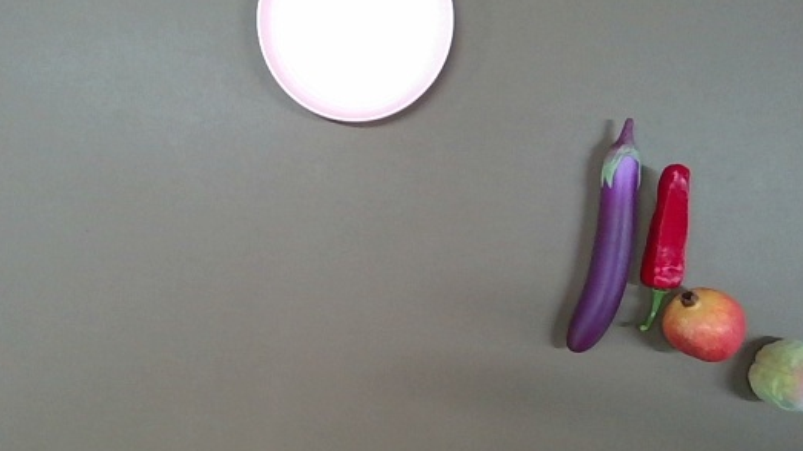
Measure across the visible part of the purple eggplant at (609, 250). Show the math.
Physical span ≈ 22.6 cm
Edges: (589, 348), (633, 136)
Apparent span = √((633 - 589)² + (348 - 136)²) = 217 px
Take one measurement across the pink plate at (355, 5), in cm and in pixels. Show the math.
Physical span ≈ 19.8 cm
Edges: (257, 19), (452, 19)
Apparent span = 452 - 257 = 195 px
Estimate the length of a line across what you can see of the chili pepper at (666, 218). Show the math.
Physical span ≈ 15.7 cm
Edges: (659, 308), (671, 165)
Apparent span = √((671 - 659)² + (308 - 165)²) = 144 px
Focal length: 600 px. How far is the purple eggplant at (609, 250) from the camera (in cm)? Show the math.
Distance from the camera = focal length · physical span / apparent span = 600 · 22.6 / 217 = 62.5 cm
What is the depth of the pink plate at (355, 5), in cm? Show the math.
Distance from the camera = focal length · physical span / apparent span = 600 · 19.8 / 195 = 60.9 cm
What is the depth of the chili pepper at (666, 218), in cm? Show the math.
Distance from the camera = focal length · physical span / apparent span = 600 · 15.7 / 144 = 65.4 cm
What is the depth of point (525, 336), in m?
0.67
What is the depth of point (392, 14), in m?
0.61
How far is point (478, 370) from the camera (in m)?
0.68
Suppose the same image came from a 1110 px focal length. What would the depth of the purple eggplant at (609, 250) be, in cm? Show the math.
Distance from the camera = focal length · physical span / apparent span = 1110 · 22.6 / 217 = 115.6 cm
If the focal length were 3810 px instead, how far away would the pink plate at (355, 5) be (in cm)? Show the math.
Distance from the camera = focal length · physical span / apparent span = 3810 · 19.8 / 195 = 386.9 cm
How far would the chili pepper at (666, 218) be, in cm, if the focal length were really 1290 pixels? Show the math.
Distance from the camera = focal length · physical span / apparent span = 1290 · 15.7 / 144 = 140.6 cm
